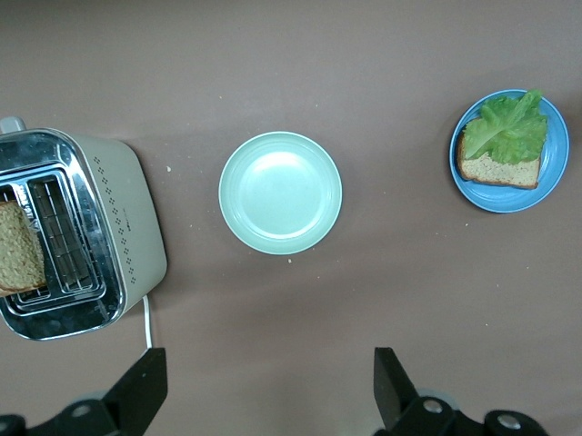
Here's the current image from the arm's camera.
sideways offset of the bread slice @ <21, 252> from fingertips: left: 31.0 centimeters
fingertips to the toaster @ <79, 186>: left: 23.8 centimeters, up: 8.2 centimeters and forward: 24.7 centimeters
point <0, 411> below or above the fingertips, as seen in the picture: below
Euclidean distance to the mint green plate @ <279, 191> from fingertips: 43.4 centimeters
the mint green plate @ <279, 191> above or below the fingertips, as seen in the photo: above
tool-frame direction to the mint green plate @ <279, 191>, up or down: up
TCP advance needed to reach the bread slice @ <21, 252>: 24.6 centimeters
